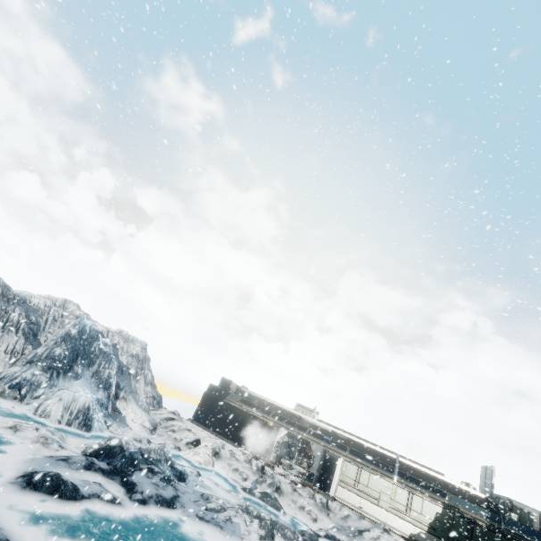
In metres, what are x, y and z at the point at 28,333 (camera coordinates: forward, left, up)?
(19.87, 16.81, -4.44)

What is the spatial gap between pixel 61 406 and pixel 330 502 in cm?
1871

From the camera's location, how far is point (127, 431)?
18.1 metres

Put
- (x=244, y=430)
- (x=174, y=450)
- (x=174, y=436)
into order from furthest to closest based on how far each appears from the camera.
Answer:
(x=244, y=430) → (x=174, y=436) → (x=174, y=450)

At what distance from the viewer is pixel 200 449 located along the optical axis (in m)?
20.5

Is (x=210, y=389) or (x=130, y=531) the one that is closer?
(x=130, y=531)

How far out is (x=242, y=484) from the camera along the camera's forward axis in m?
18.6

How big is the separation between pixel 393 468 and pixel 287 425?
907 centimetres

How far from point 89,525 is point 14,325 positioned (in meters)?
16.1

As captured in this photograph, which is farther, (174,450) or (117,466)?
(174,450)

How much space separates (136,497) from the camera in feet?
35.0

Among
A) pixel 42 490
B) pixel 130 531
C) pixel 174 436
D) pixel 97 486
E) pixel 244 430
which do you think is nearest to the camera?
pixel 42 490

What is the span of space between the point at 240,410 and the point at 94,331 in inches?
575

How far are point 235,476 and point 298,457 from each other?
14.3 m

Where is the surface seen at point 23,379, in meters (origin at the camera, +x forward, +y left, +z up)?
(16.14, 13.93, -6.24)

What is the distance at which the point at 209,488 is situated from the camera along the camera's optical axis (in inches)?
598

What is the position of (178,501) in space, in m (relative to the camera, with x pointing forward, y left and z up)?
(11.96, 3.85, -9.74)

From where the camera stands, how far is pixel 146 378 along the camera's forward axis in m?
26.4

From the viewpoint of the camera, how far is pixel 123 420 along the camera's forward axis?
20.0 m

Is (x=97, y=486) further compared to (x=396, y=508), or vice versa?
(x=396, y=508)

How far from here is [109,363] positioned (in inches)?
871

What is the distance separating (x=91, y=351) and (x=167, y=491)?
13943mm

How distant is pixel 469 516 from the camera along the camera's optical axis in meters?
19.1
